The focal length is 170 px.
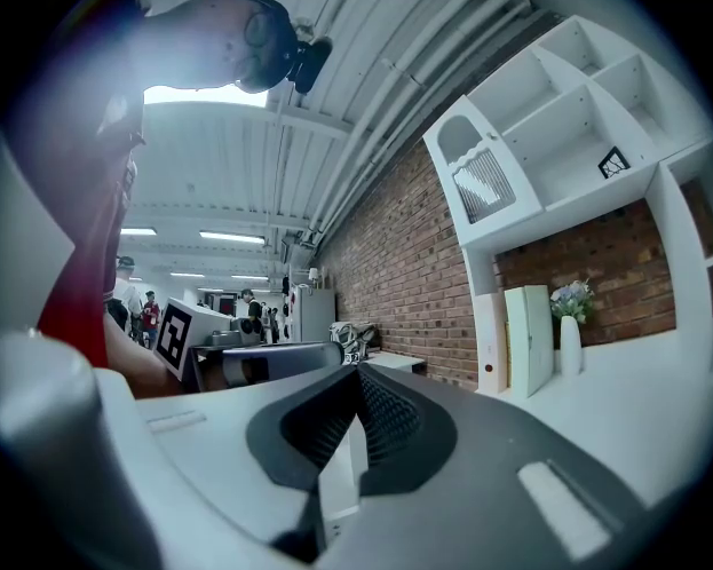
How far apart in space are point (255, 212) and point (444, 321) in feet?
11.032

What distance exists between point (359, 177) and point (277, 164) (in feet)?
3.732

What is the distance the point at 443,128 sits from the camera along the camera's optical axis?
0.604m

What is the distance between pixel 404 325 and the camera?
51.81 inches

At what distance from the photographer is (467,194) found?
0.547 metres

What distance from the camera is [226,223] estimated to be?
104.05 inches

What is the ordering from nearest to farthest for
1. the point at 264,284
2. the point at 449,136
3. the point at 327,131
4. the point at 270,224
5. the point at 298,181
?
the point at 449,136, the point at 327,131, the point at 298,181, the point at 270,224, the point at 264,284

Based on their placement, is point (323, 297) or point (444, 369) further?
point (323, 297)

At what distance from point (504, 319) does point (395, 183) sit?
1.488 metres

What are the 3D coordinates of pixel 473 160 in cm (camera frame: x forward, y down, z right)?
(50.2, -47.8, 45.0)

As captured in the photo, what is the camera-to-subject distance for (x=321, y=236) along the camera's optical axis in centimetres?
305.4

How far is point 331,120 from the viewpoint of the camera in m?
1.324

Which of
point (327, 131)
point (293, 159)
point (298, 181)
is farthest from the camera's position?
point (298, 181)

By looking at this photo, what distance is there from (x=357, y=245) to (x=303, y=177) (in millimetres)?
1277

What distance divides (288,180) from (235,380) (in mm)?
2745

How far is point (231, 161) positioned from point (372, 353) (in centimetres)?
280.9

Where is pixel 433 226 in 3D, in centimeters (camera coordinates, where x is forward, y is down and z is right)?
(109.3, -40.4, 52.6)

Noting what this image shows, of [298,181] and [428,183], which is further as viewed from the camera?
[298,181]

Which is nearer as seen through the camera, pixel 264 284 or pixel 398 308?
pixel 398 308

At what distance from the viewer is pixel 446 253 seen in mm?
994

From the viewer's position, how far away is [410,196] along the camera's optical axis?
1.293 meters

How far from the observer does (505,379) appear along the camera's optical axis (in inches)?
16.33

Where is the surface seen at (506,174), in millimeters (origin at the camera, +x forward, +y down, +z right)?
(395, -358, 488)
